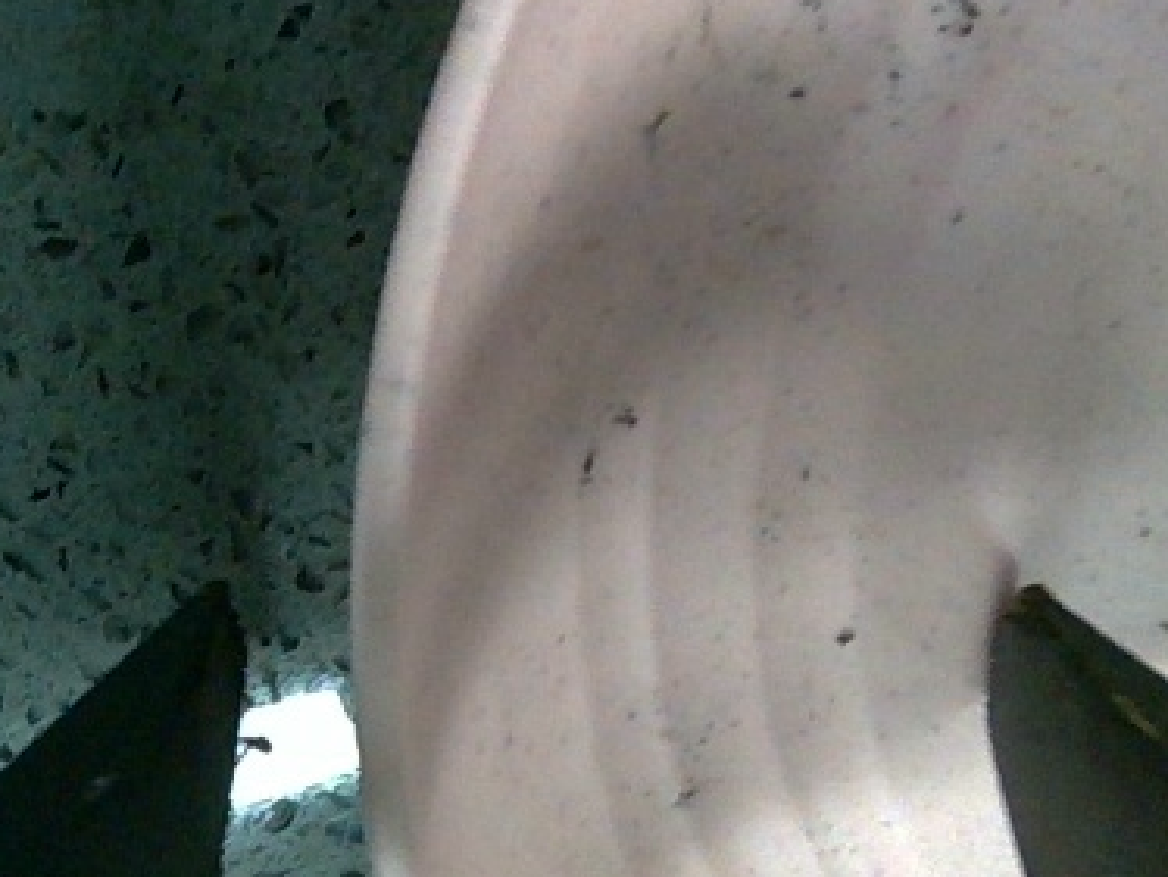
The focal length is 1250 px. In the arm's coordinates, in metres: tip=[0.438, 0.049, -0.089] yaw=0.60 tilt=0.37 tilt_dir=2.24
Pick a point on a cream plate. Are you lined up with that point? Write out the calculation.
Cream plate: at (954, 185)
Where the gripper would land: (607, 629)
Offset right in the image ≈ 0.025 m
Offset up in the image ≈ 0.036 m
Image right, in the arm's axes = (cos(yaw), sin(yaw)) = (cos(0.60), sin(0.60)) = (0.825, 0.565)
Image up, in the arm's axes = (-sin(yaw), cos(yaw)) = (-0.565, 0.825)
Move = offset right * image right + offset up * image up = 0.025 * (0.825, 0.565) + 0.036 * (-0.565, 0.825) = (0.000, 0.044) m
New position = tip + move = (0.438, 0.049) + (0.000, 0.044) = (0.438, 0.093) m
Distance to move = sqrt(0.000^2 + 0.044^2) = 0.044 m
Lined up (within 0.02 m)? 0.044 >= 0.02, so no
